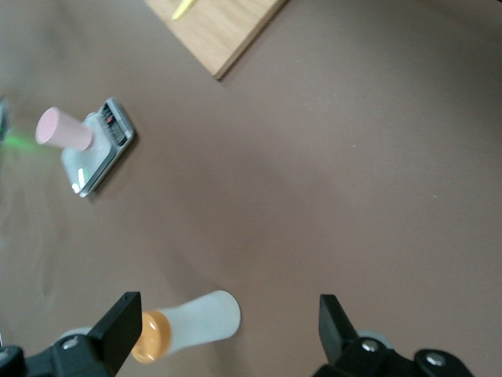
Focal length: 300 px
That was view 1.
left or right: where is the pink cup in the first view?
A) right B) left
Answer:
B
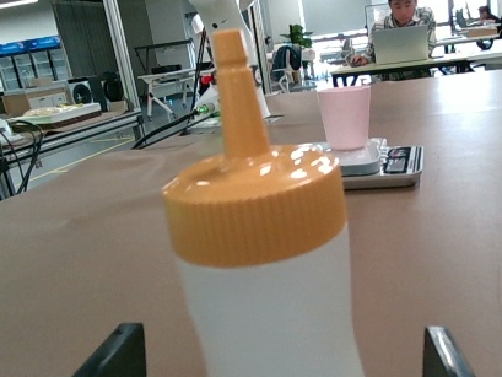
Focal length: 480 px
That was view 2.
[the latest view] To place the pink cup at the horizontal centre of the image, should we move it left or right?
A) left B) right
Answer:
A
